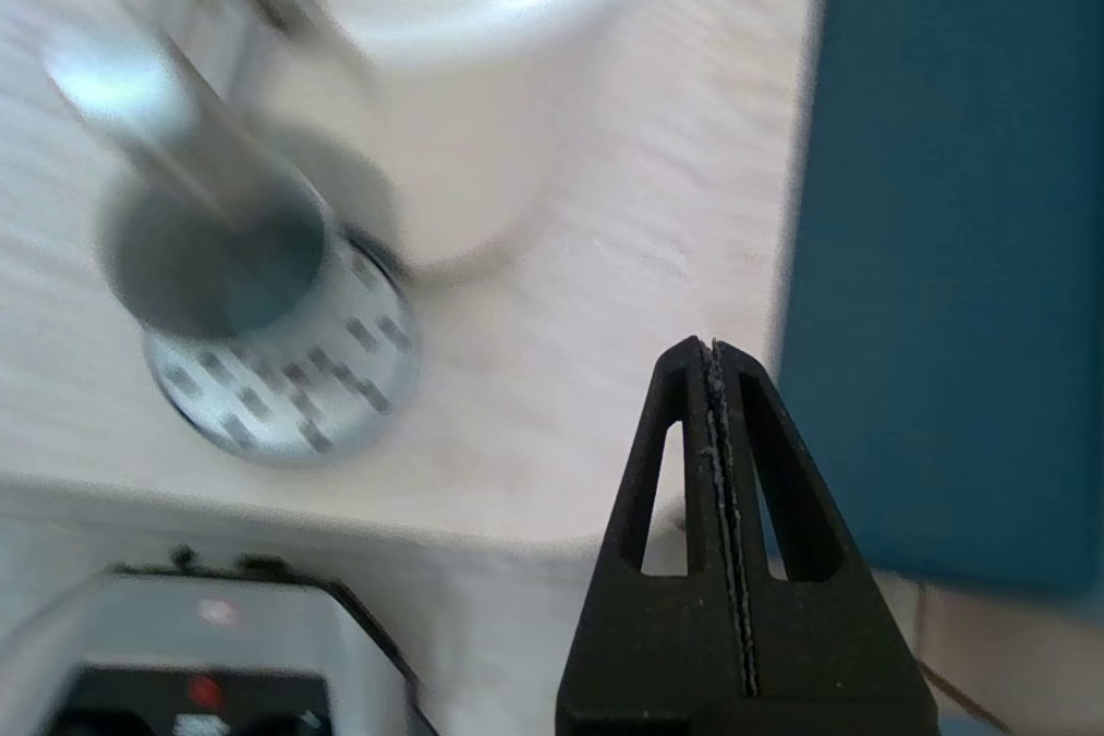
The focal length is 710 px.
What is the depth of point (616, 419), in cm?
44.6
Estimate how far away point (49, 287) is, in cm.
37.2
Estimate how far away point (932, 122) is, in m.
0.92
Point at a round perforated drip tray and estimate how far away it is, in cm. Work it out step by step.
Position in the image: (292, 390)
Endpoints: (191, 422), (410, 312)
Apparent size = √((410 − 191)² + (422 − 312)²) = 245 px
Actual size ≈ 11.7 cm
Depth = focal length × actual size / apparent size = 710 × 11.7 / 245 = 33.9 cm
